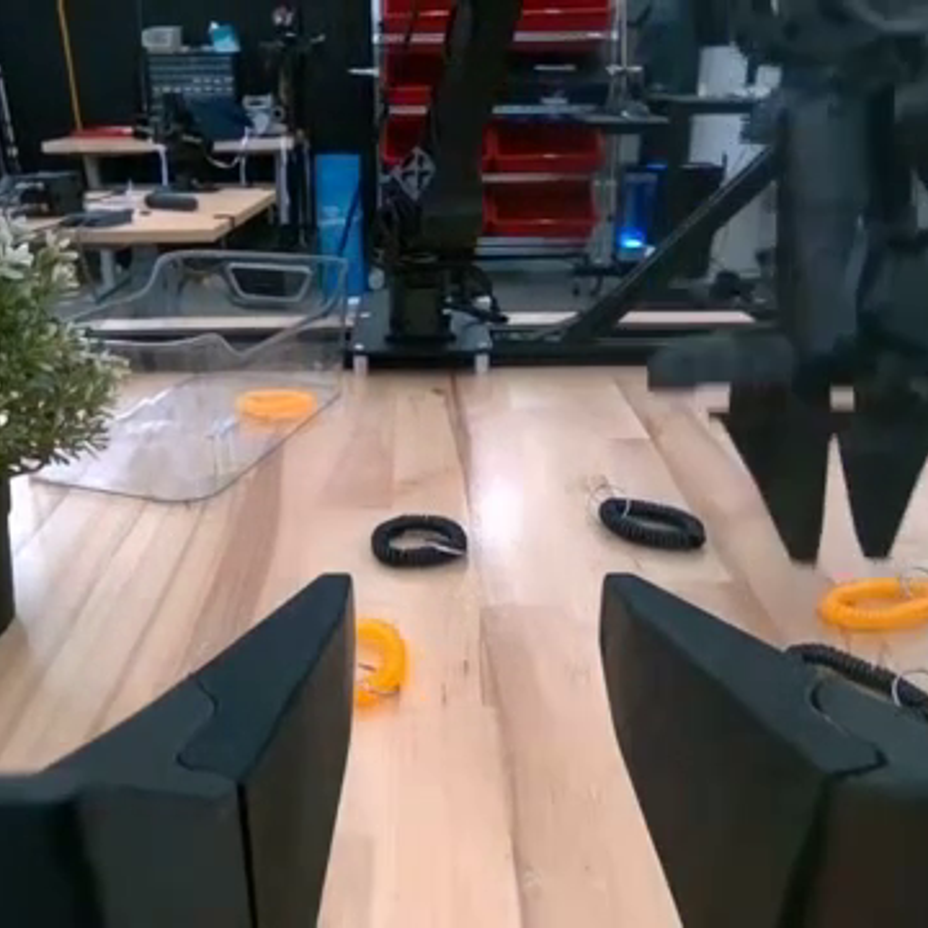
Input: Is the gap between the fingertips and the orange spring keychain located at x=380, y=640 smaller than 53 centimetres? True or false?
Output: true
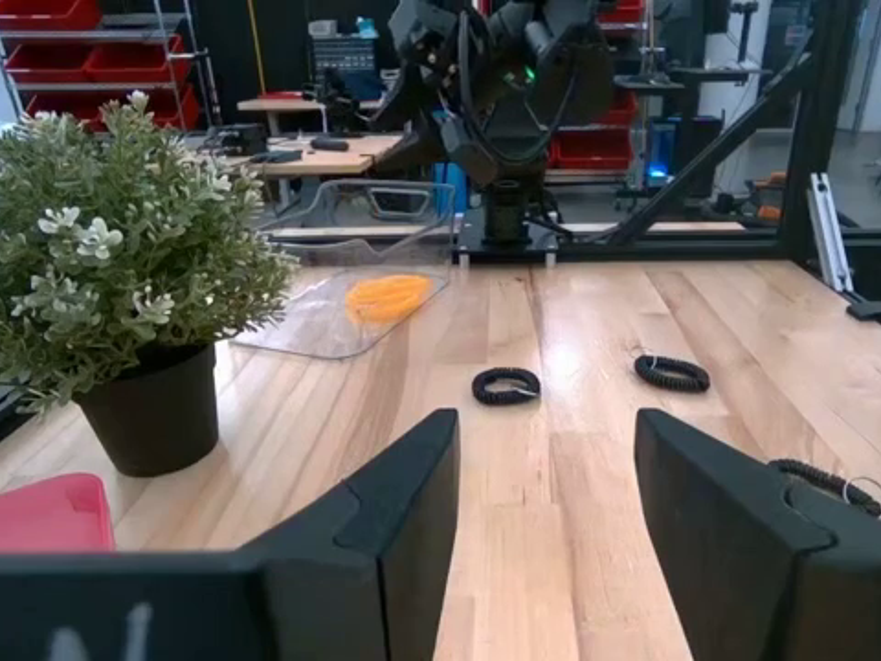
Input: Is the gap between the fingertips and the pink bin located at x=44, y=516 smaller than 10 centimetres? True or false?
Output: false
